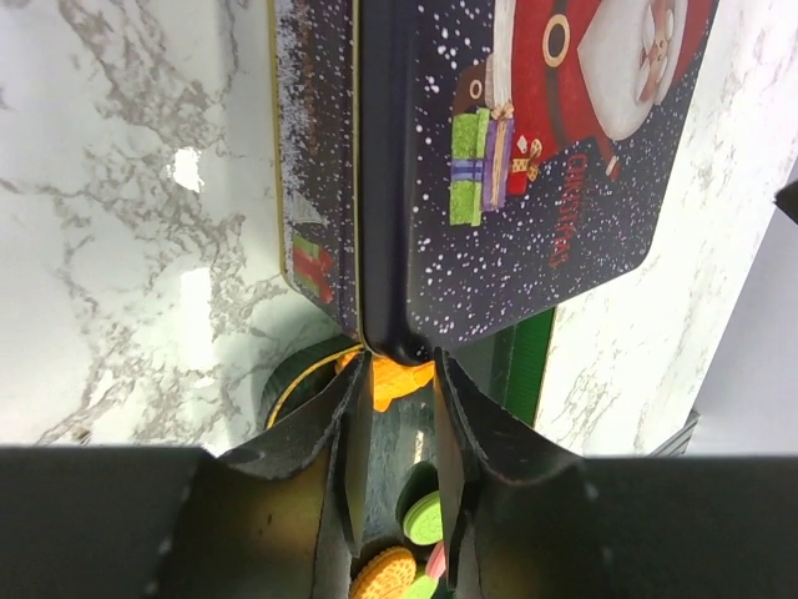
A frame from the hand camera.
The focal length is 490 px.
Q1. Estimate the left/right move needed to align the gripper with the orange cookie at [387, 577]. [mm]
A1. 10 millimeters to the left

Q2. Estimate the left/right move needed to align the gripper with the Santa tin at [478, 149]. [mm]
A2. 21 millimeters to the right

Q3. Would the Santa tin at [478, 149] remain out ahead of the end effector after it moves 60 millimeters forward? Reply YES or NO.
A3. NO

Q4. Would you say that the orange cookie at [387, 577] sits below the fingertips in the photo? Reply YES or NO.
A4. YES

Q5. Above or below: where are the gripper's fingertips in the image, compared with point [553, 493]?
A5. Above

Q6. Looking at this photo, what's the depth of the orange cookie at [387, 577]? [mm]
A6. About 297 millimeters

